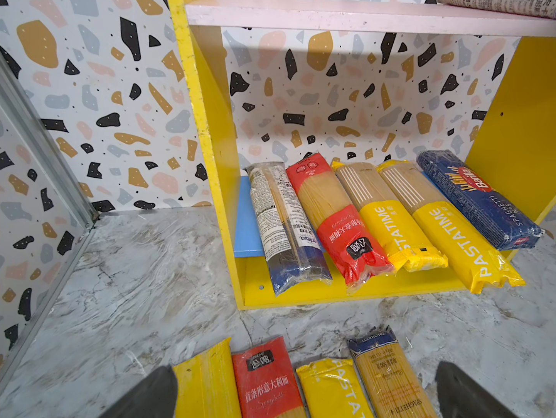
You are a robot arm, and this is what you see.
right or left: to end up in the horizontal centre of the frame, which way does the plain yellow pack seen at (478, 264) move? left
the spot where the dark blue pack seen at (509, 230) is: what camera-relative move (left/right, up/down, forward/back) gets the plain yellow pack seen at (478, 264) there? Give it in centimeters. right by 7.3cm; up by 4.3cm; forward by 4.1cm
